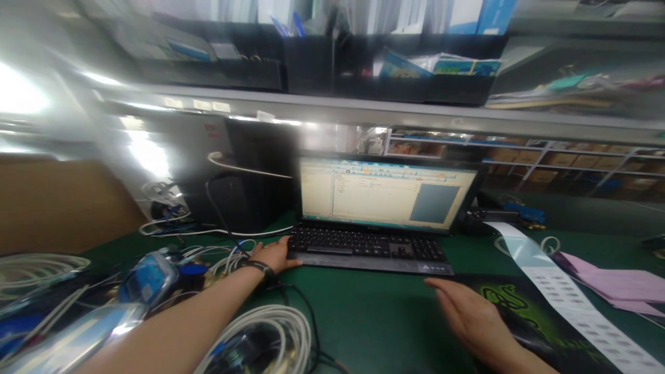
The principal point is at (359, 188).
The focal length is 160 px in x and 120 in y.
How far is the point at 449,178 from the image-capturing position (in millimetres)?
382

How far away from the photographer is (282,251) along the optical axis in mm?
355

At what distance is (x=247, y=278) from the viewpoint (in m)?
0.259

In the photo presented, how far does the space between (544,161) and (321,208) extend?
6541 mm

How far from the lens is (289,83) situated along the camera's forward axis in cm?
28.2

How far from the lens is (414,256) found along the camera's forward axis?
420 mm

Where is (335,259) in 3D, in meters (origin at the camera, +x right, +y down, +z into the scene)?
(-0.060, 0.235, 0.408)

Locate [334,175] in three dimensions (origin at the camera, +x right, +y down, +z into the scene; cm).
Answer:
(-6.2, -4.1, 40.4)

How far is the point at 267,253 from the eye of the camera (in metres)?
0.346

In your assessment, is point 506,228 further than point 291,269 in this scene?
Yes

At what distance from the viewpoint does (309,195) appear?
0.439 meters

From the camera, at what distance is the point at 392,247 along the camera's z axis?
0.447 meters

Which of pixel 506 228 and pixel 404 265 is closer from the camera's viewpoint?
pixel 404 265

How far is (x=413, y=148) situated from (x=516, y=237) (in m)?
4.102

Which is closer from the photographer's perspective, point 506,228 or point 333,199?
point 333,199

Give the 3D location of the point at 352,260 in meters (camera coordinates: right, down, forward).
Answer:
(-0.018, 0.238, 0.406)

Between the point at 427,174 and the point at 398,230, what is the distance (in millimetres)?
248

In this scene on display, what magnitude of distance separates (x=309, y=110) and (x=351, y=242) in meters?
0.426

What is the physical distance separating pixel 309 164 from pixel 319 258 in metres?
0.309

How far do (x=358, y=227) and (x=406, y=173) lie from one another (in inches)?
10.61

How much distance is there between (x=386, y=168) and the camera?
386 millimetres
